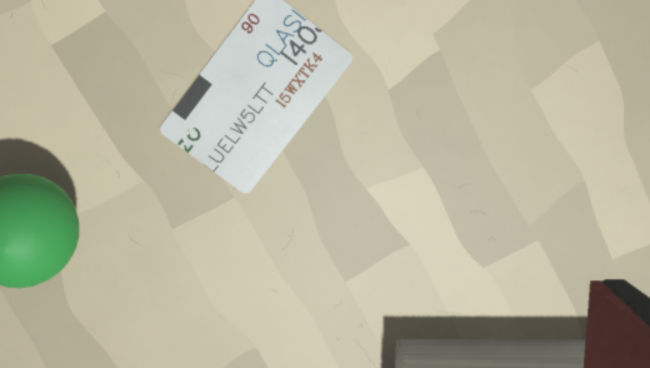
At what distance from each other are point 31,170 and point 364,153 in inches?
6.39

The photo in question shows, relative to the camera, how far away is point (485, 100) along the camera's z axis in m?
0.378

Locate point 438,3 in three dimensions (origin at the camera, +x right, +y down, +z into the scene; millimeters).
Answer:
(54, -86, 364)

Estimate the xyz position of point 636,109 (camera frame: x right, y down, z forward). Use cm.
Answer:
(15.4, -3.7, 38.6)

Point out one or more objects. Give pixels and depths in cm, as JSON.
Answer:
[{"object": "card", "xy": [256, 92], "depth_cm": 36.6}, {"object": "ball", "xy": [19, 230], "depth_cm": 32.3}]

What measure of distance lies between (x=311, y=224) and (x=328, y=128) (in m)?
0.050

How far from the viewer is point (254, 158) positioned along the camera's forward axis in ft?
1.227

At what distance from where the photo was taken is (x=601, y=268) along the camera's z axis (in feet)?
1.332

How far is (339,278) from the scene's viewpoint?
15.54 inches

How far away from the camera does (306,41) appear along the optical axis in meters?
0.362

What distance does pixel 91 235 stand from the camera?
1.238 ft

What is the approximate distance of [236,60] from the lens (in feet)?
1.185

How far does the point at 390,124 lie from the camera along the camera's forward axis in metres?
0.377
